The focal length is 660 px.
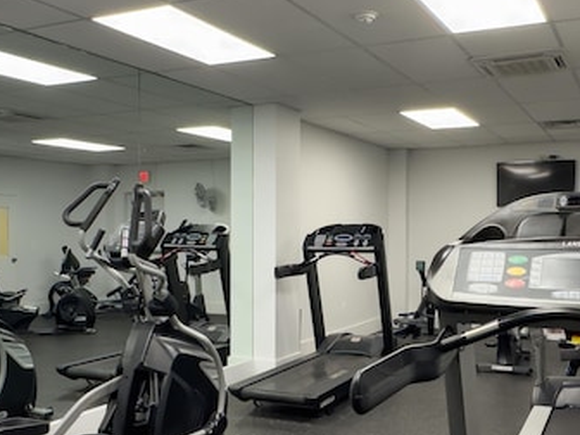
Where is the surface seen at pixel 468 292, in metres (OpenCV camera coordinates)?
(0.45, 0.19, 1.63)

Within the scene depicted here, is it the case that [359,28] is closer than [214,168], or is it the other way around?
[359,28]

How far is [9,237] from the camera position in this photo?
4.66 metres

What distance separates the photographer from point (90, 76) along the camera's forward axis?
197 inches

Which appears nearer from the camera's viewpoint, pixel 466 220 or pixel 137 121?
pixel 137 121

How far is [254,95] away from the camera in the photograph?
19.2 feet

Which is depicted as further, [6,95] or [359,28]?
[6,95]

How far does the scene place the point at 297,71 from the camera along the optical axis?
194 inches

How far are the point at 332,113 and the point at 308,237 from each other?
4.31ft

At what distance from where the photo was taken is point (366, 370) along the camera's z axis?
1324 millimetres

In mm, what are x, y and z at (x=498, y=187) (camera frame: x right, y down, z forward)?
(2750, -395, 8600)

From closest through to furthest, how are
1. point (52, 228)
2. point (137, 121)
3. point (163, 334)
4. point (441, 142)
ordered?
1. point (163, 334)
2. point (52, 228)
3. point (137, 121)
4. point (441, 142)

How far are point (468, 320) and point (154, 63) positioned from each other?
144 inches

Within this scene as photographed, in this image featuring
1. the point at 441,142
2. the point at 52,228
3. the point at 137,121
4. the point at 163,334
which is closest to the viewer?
the point at 163,334

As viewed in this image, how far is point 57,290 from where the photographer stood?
5.62 meters

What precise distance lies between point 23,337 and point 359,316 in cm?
461

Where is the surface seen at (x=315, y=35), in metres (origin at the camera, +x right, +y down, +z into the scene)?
(0.16, -1.09, 4.03)

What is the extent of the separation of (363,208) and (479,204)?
162 cm

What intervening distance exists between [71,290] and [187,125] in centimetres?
177

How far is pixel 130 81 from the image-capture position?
16.9 feet

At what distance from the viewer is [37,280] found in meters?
5.12

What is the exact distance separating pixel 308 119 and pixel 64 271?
2.95 m

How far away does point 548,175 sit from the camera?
826 centimetres
